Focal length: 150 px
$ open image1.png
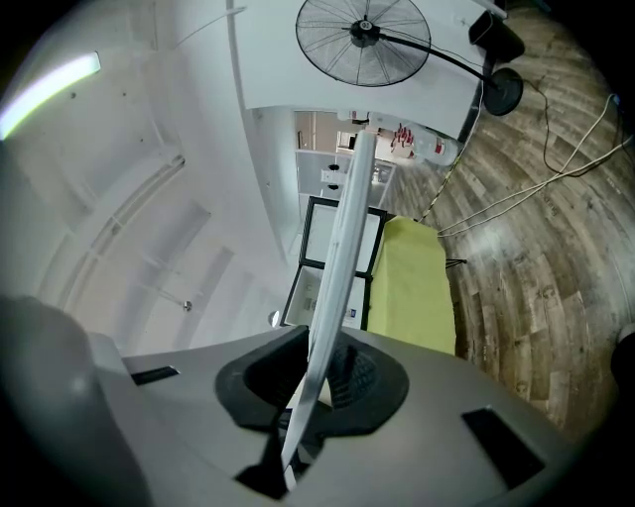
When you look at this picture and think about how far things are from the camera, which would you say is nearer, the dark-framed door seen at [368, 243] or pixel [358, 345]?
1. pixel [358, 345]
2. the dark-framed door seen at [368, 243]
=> 1
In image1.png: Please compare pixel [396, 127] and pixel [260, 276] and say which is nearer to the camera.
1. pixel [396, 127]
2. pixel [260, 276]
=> 1
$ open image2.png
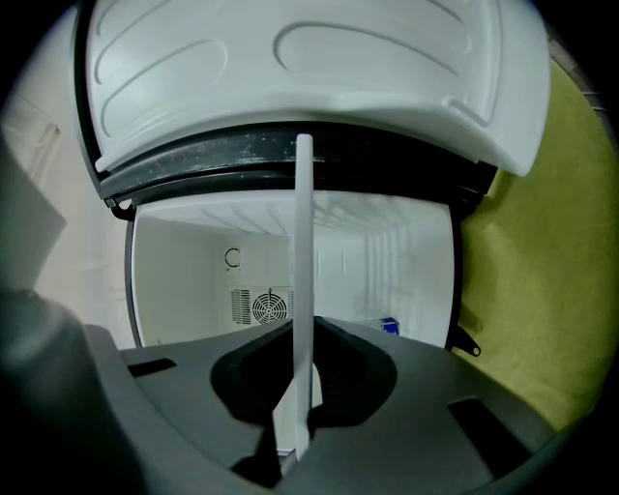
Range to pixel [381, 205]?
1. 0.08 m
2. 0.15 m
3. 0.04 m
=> 2
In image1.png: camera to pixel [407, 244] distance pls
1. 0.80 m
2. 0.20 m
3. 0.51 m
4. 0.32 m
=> 1
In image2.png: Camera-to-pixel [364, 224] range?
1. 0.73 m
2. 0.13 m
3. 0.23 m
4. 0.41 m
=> 3
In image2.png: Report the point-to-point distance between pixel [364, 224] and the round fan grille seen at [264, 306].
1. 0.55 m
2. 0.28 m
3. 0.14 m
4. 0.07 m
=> 2
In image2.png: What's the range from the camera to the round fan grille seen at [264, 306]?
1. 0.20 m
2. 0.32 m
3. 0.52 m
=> 2
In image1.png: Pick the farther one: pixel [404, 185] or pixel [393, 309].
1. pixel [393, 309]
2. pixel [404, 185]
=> 2
